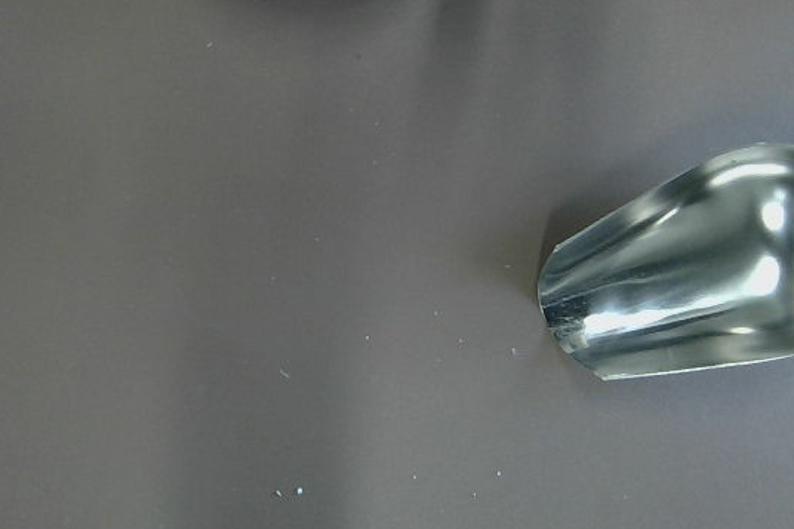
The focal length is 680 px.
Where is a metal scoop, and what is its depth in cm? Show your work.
Position in the image: (720, 270)
Opposite edges: (684, 172), (710, 366)
Apparent size = √((710 − 684)² + (366 − 172)²) = 196 px
Real size ≈ 9.3 cm
Depth = focal length × real size / apparent size = 680 × 9.3 / 196 = 32.3 cm
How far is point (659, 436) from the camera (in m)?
0.346
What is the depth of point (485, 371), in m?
0.349
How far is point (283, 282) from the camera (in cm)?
35.3
